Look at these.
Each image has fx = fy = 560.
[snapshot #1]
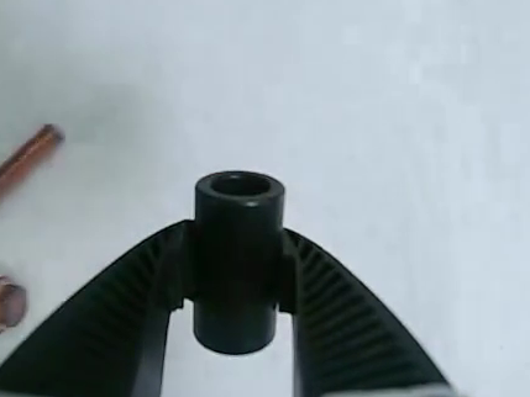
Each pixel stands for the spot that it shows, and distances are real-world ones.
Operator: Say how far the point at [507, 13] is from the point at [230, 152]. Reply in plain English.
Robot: That's roughly 108 millimetres.
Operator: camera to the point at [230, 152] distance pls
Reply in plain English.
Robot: About 201 millimetres.
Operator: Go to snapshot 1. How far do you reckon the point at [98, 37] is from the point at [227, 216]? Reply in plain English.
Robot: I'd say 119 millimetres.
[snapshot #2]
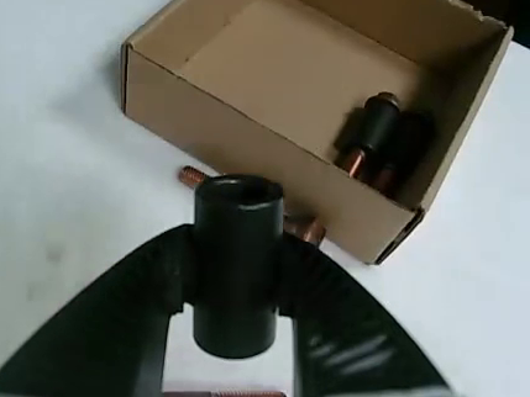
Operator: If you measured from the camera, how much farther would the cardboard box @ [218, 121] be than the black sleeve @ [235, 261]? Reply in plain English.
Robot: The gap is 139 millimetres.
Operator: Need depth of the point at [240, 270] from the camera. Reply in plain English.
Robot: I'd say 115 millimetres.
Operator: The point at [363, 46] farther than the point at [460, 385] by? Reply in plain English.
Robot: Around 105 millimetres deeper.
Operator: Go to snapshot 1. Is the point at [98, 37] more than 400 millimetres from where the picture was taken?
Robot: No
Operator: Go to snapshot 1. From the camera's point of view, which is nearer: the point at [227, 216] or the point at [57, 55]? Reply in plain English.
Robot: The point at [227, 216].
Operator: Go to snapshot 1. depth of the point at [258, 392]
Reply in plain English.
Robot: Roughly 212 millimetres.
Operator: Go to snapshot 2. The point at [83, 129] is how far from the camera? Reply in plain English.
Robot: The depth is 280 millimetres.
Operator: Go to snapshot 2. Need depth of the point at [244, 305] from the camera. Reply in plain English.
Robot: Approximately 119 millimetres.
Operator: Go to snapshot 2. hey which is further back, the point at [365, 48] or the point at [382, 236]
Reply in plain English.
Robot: I'd go with the point at [365, 48].
